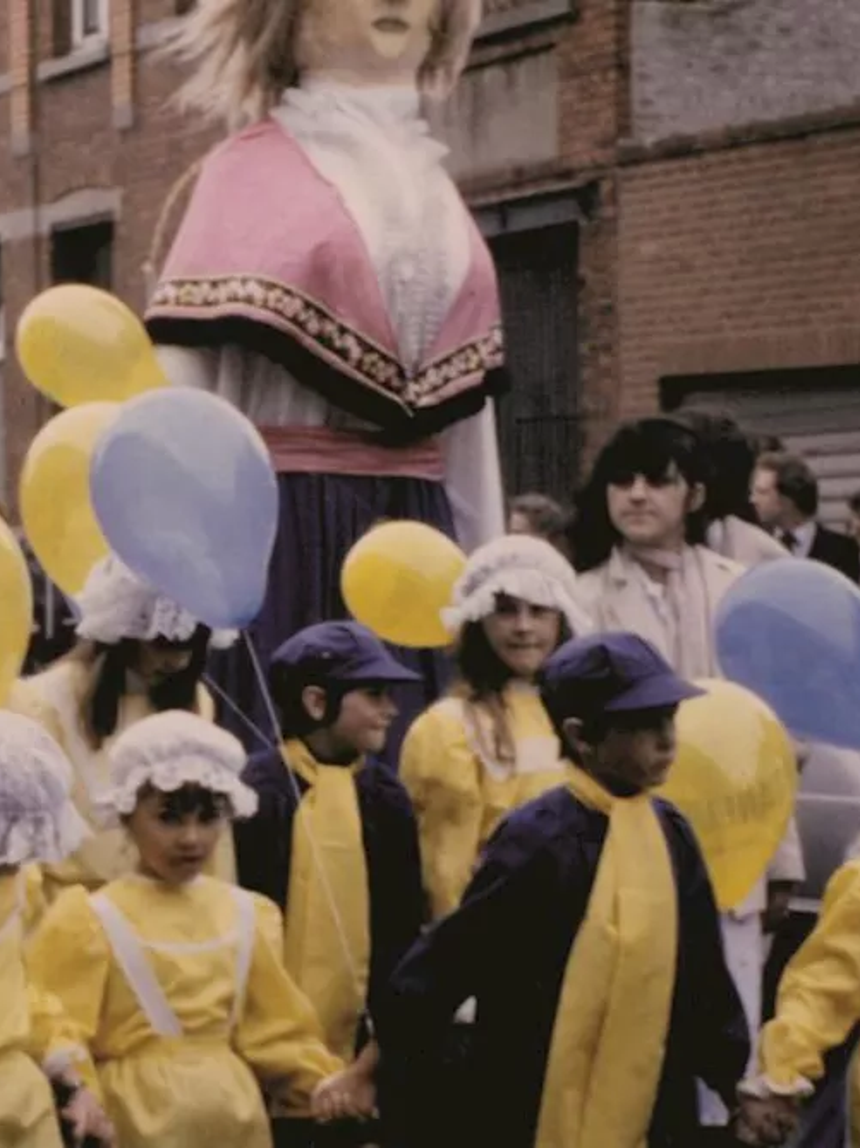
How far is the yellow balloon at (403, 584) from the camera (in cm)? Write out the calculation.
Edges: (403, 519), (403, 647)
Real span ≈ 27.0 cm
Apparent span = 647 - 519 = 128 px
Focal length ≈ 3410 px
Depth = focal length * real span / apparent span = 3410 * 27.0 / 128 = 719.3 cm
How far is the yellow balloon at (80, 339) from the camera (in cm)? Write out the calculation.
Edges: (14, 349), (155, 349)
Real span ≈ 32.5 cm
Apparent span = 155 - 14 = 141 px
Depth = focal length * real span / apparent span = 3410 * 32.5 / 141 = 786.0 cm
